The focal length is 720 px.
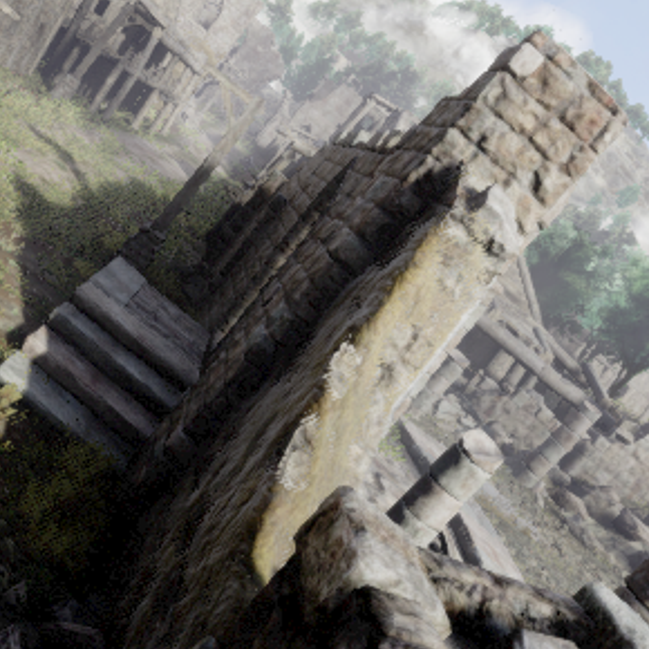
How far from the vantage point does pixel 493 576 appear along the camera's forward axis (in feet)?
12.3

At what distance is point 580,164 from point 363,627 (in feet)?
19.6

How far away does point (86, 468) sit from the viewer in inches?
333

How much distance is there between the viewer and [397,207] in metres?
7.57

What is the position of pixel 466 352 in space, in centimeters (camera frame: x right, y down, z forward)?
(547, 81, 3151)

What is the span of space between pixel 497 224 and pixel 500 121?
1336 mm

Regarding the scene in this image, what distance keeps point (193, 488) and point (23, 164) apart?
10.6 meters

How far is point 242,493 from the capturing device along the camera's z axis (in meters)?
6.02

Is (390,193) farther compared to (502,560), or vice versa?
(502,560)

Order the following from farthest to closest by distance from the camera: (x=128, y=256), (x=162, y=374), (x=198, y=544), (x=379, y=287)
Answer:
(x=128, y=256) → (x=162, y=374) → (x=379, y=287) → (x=198, y=544)

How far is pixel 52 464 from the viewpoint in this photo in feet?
27.4

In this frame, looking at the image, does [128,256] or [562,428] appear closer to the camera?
[128,256]

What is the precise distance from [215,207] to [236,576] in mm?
28872

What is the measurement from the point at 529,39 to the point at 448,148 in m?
1.32

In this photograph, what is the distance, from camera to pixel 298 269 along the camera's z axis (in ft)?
28.7

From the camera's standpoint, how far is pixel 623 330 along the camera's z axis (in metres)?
37.4

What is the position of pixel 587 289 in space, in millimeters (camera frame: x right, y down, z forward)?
(12108, -2083, 37535)

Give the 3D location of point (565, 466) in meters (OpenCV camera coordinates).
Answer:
(6.99, 3.97, 24.94)

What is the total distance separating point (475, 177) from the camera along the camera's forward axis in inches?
292

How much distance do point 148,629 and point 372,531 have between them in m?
3.31

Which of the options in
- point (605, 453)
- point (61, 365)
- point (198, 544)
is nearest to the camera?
point (198, 544)

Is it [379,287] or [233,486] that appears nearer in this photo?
[233,486]

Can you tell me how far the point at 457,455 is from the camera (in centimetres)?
1008
